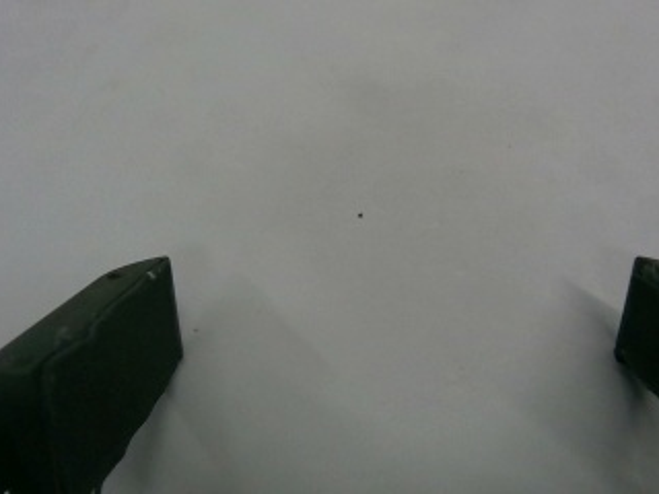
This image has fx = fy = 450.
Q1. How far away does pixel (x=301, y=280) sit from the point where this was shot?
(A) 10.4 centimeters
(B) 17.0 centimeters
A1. A

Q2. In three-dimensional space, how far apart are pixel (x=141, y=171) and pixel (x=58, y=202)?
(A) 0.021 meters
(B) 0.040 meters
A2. A

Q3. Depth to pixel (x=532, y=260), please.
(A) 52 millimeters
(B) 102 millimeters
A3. B

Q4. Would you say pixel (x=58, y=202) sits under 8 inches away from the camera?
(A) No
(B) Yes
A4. B

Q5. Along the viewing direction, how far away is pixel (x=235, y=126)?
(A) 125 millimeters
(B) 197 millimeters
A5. A

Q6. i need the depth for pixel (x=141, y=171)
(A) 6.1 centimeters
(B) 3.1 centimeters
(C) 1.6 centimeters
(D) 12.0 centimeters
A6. D

